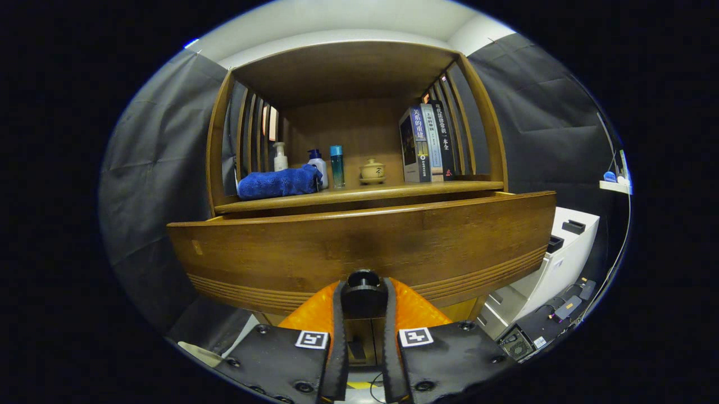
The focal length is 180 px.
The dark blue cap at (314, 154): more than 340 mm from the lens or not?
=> yes
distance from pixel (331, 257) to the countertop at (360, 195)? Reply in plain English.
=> roughly 138 mm
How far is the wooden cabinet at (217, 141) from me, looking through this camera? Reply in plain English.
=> That's 248 mm.
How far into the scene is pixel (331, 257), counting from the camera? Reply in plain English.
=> Around 149 mm.
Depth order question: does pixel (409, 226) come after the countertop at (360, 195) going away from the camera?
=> no
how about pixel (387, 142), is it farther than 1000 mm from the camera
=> no
